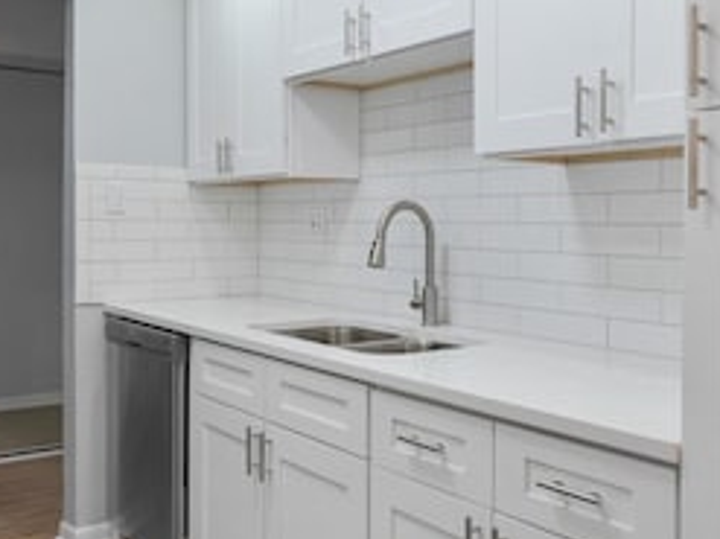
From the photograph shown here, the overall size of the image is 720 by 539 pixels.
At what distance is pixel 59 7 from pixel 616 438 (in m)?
4.43

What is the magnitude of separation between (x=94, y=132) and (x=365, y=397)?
196 centimetres

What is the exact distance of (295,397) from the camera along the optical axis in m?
2.21

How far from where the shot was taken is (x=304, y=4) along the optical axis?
9.01ft

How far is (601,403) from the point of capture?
1565 mm

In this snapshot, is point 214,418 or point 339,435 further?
point 214,418

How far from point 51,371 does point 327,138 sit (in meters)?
3.28

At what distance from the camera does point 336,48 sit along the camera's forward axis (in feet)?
8.52

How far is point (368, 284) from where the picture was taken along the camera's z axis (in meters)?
3.05

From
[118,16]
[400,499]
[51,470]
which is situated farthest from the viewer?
[51,470]

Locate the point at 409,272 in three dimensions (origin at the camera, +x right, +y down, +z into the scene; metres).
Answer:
(0.17, 0.00, 2.86)

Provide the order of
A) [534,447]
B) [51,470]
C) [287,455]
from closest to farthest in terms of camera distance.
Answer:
[534,447], [287,455], [51,470]

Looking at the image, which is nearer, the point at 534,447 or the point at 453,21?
the point at 534,447

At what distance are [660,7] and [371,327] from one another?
1.46 m

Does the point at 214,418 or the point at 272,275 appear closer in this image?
the point at 214,418

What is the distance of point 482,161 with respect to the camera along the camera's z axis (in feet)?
8.32

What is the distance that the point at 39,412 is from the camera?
5.45 metres

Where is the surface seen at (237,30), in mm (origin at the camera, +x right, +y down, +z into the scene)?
(-452, -893, 3161)

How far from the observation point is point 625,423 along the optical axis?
54.7 inches

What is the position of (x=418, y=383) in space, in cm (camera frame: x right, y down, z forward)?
(12, 23, 177)

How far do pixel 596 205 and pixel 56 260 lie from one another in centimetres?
406

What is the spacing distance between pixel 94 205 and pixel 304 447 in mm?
1644

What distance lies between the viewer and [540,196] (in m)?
2.35
